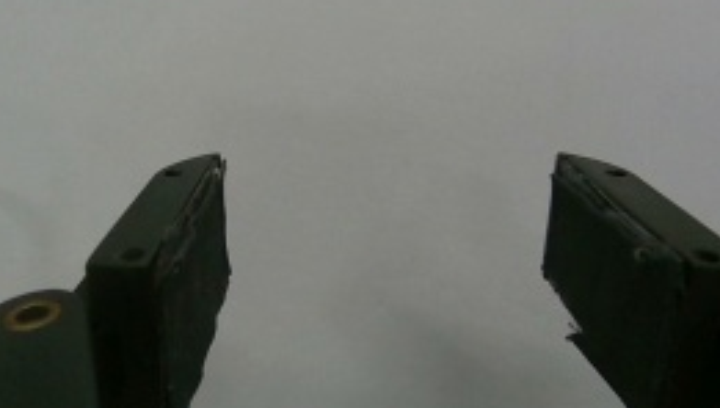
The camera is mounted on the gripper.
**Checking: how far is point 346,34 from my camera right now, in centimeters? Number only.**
18.6

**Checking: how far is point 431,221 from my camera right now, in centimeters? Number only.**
15.1

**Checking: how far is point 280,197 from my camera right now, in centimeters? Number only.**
15.5

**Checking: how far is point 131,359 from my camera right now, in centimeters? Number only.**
7.1

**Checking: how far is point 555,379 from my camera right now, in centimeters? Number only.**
13.1

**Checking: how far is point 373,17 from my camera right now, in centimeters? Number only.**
19.0

